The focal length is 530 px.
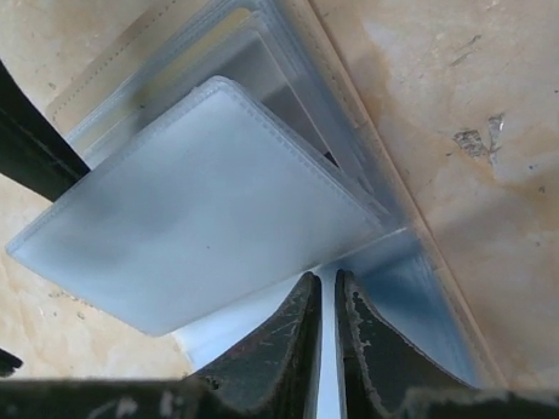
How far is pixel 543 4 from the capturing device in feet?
0.353

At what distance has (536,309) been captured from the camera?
0.416 feet

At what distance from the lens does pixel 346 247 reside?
0.140 metres

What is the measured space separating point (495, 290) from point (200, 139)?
8.3 cm

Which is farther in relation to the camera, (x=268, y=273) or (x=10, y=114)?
(x=268, y=273)

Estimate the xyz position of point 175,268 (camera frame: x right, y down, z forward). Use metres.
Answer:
(-0.028, 0.016, 0.147)

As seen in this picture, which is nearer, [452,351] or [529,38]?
[529,38]

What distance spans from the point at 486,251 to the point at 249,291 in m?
0.067

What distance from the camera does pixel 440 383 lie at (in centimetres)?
7.4

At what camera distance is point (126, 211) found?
13.3cm

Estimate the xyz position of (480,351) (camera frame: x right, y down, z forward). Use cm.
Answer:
(5.5, 3.9, 13.8)

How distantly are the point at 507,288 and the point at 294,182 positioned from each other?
0.062m

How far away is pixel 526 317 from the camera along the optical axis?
0.129 m

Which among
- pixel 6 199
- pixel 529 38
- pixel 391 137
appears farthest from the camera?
pixel 6 199

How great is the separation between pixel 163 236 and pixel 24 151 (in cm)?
3.7

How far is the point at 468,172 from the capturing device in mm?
126

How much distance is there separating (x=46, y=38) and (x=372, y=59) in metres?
0.119

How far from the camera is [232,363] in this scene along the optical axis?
0.084 m

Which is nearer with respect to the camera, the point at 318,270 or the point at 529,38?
the point at 529,38

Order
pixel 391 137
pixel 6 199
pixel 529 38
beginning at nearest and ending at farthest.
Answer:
pixel 529 38, pixel 391 137, pixel 6 199

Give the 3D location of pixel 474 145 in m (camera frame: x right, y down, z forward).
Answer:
(0.048, -0.016, 0.124)

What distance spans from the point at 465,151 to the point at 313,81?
4.4 centimetres

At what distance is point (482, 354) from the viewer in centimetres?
13.8
